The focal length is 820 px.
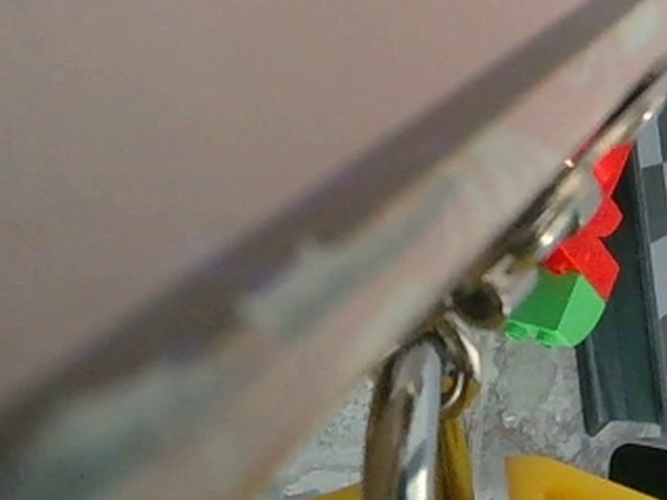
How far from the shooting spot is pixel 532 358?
387 mm

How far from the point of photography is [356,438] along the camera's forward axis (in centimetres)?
28.2

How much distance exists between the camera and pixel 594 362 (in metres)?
0.423

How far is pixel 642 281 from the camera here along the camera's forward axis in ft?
1.309

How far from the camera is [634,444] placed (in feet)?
0.630
